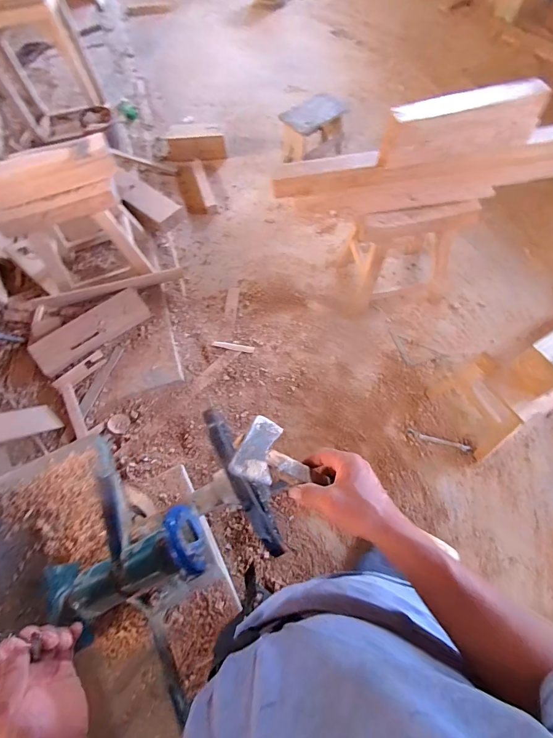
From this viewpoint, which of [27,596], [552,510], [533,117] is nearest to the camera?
[27,596]

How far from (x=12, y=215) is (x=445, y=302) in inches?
73.98

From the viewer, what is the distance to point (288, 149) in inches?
88.07

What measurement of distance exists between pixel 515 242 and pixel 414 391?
1142mm

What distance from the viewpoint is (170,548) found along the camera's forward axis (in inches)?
18.70

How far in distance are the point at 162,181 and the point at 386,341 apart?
72.03 inches

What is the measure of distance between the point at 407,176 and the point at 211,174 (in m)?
1.450

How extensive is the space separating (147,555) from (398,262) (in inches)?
75.49

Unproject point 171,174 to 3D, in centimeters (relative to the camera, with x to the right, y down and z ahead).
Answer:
(-69.6, -129.1, 238.9)

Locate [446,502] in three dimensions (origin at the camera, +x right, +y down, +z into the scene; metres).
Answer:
(0.659, 0.518, 1.366)

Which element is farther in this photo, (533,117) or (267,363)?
(267,363)

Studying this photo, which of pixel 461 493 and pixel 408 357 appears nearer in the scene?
pixel 461 493

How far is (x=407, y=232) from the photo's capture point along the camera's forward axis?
54.98 inches

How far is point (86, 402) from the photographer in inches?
61.57

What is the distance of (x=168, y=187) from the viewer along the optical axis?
2.372m

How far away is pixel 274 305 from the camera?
1.809m

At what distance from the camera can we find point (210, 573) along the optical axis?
3.863 ft

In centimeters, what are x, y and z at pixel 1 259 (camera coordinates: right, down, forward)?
(-140.7, -56.3, 186.4)

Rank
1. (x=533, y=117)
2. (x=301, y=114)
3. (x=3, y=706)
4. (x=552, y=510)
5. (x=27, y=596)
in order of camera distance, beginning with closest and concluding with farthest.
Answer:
(x=3, y=706)
(x=27, y=596)
(x=533, y=117)
(x=552, y=510)
(x=301, y=114)

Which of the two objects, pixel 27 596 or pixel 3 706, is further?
pixel 27 596

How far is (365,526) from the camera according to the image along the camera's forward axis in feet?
1.257

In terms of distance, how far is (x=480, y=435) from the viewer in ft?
4.696

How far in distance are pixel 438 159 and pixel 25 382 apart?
6.345 ft
